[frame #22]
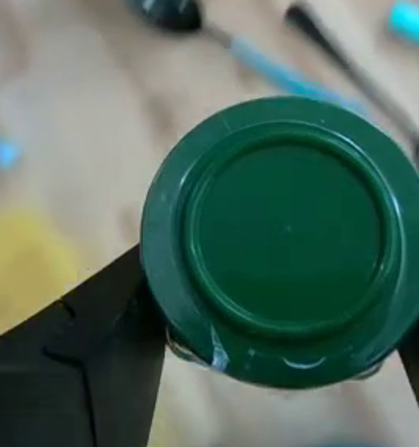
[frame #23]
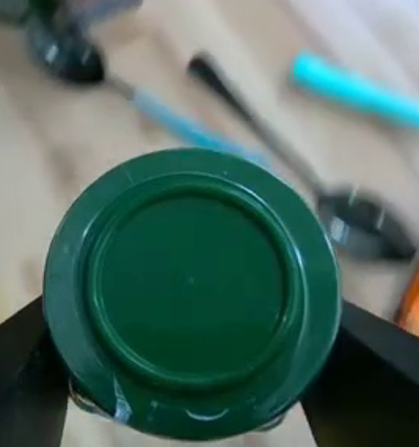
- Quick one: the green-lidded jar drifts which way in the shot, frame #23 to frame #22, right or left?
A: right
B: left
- A
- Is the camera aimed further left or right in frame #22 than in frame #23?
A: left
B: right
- A
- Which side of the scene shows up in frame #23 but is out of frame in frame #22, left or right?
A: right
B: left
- A
